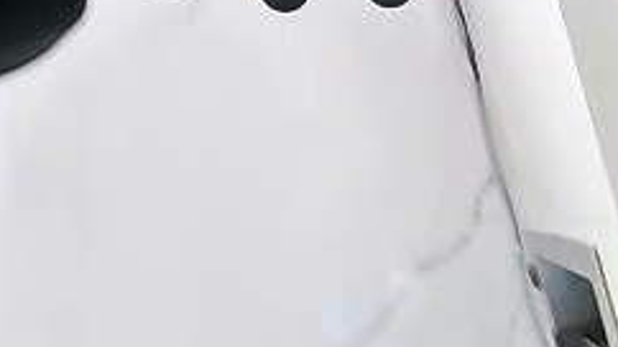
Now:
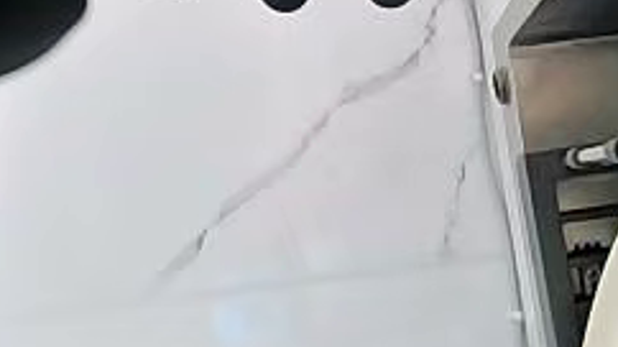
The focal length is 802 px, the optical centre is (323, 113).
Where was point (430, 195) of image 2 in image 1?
[490, 340]
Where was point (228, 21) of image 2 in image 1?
[322, 214]
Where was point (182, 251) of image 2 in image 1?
out of view
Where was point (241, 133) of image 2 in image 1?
[339, 301]
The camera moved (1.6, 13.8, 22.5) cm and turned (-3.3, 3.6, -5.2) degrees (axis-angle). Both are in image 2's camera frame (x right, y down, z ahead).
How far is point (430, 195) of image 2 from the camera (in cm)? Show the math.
Match in image 1: (490, 340)
Lens distortion: small
With the camera's turn undone = (490, 340) rotated by (3.3, -3.6, 5.2) degrees = (417, 300)
Shift in y = 300 - 195 = 105 px
Pixels from centre = 300 - 113 = 187 px
Depth = (focal length * move down - pixels from centre * move ahead) / shift = (802 * 13.8 - 187 * 22.5) / 105 = (11067.6 - 4207.5) / 105 = 6860.1 / 105 = 65.3 cm
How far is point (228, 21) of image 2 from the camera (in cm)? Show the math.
Match in image 1: (322, 214)
Lens distortion: small
With the camera's turn undone = (322, 214) rotated by (3.3, -3.6, 5.2) degrees = (265, 165)
Shift in y = 165 - 21 = 144 px
Pixels from centre = 165 - 113 = 52 px
Depth = (focal length * move down - pixels from centre * move ahead) / shift = (802 * 13.8 - 52 * 22.5) / 144 = (11067.6 - 1170) / 144 = 9897.6 / 144 = 68.7 cm
